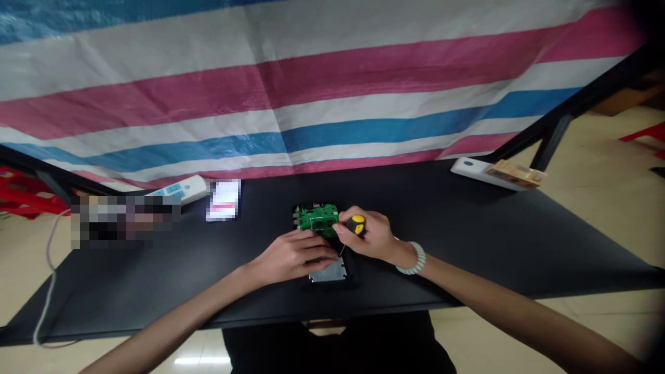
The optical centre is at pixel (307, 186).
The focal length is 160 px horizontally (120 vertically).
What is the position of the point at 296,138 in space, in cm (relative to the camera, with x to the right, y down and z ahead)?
(-2.5, -14.2, 36.1)

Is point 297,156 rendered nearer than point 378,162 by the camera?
Yes

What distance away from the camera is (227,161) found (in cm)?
41.8

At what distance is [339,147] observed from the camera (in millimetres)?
399

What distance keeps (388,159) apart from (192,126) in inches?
18.64

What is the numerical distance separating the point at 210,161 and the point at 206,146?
71mm

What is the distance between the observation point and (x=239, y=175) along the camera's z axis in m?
0.48

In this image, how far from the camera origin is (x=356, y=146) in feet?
1.30

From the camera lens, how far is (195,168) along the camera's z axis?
0.44 meters

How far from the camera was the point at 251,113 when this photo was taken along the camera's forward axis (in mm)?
288

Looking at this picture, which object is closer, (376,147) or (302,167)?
(376,147)

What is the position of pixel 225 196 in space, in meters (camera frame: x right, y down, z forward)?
(-0.217, 0.034, 0.430)

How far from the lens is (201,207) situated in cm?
42.5

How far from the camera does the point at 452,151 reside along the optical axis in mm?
478

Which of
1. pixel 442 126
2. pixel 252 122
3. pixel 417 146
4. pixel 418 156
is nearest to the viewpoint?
pixel 252 122

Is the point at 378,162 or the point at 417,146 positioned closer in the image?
the point at 417,146

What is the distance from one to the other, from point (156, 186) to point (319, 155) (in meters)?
0.50

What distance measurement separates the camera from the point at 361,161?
452 mm

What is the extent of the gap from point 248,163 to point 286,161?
0.327 ft

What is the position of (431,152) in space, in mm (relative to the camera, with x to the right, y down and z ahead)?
(341, -123, 447)

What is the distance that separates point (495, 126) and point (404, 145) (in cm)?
28.0

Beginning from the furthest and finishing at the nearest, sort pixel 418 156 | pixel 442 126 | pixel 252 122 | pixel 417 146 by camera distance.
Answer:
pixel 418 156
pixel 417 146
pixel 442 126
pixel 252 122

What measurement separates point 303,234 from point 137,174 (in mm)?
490
